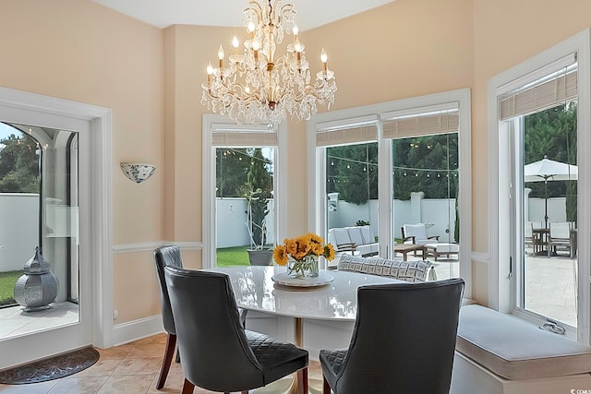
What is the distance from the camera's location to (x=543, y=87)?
2.43 metres

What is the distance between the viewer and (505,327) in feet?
7.34

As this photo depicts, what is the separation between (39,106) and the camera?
3.15 metres

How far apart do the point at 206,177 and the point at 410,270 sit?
2145 mm

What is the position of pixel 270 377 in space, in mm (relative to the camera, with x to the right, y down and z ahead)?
(-124, 883, 1994)

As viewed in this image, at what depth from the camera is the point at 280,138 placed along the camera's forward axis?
413cm

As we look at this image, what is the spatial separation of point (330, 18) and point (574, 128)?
241 cm

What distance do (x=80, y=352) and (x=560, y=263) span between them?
144 inches

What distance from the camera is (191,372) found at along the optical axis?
2.01 m

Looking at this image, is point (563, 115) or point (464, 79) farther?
point (464, 79)

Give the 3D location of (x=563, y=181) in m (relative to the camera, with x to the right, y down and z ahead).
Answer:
(1.56, -0.09, 2.38)

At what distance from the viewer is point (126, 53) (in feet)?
12.4

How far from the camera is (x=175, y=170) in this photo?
4.00m

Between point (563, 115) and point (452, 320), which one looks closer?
point (452, 320)

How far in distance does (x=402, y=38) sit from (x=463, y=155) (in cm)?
116

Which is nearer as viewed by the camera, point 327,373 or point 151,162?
point 327,373

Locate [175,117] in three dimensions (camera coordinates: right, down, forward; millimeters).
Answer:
(-1173, -779, 4008)

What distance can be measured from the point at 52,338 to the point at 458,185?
3.52 m

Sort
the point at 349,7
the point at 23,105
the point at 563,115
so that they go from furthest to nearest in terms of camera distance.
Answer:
the point at 349,7 → the point at 23,105 → the point at 563,115

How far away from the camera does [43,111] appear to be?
3227 millimetres

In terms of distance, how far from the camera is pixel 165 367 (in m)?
2.85

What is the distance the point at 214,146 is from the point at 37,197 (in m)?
1.59

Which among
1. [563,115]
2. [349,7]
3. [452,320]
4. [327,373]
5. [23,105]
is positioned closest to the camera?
[452,320]
